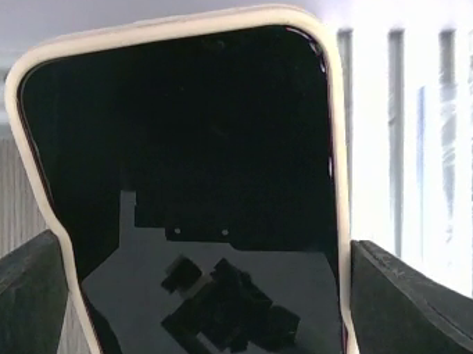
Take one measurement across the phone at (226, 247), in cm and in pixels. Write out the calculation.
True size ≈ 7.2 cm
Opposite edges: (66, 267), (347, 232)
Size in pixels = sqrt((347 - 66)^2 + (267 - 232)^2) = 283 px
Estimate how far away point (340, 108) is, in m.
0.123
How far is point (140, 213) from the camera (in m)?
0.135
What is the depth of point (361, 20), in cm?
30.5
